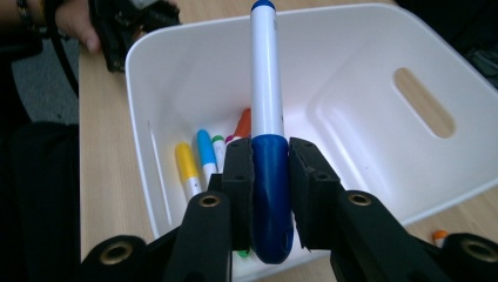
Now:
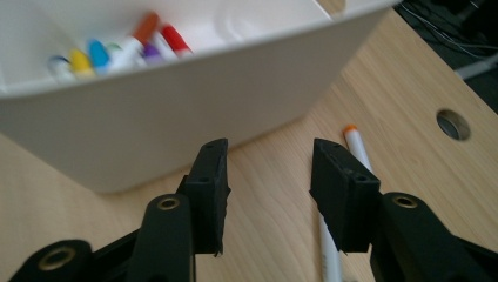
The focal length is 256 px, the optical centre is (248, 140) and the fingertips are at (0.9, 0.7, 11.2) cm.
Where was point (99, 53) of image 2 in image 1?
[206, 144]
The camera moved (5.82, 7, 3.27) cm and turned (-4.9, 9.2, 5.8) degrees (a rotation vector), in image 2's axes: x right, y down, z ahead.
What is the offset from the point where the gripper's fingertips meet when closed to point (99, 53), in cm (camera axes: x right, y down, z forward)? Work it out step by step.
Match in image 1: (206, 144)
Lens distortion: small
Corrected for the turn = (206, 144) rotated by (4.9, -9.2, -5.8) degrees = (162, 128)
Parallax in y = 128 - 53 = 75 px
Pixels from centre = 128 - 140 = -12 px
Depth = (focal length * move down - pixels from centre * move ahead) / parallax = (256 * 7 - (-12) * 3.27) / 75 = (1792 - (-39.24)) / 75 = 1831.24 / 75 = 24.4 cm
Right of the camera: about -14.4 cm
Down from the camera: about -8.4 cm
From the fingertips = (right, down, depth) - fingertips = (-14.4, -8.4, 24.4) - (0.9, 0.7, 11.2) = (-15.3, -9.1, 13.2) cm
Between the fingers? no
